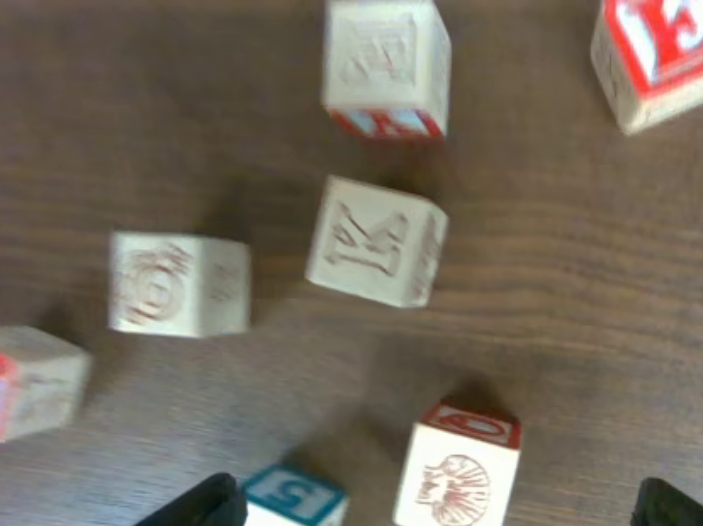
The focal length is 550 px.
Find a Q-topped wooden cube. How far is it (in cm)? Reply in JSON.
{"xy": [389, 43], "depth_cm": 15.5}
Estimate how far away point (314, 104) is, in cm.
19.3
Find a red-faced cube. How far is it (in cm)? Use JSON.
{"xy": [11, 372], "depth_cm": 18.0}
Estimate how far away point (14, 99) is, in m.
0.216
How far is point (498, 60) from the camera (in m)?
0.181
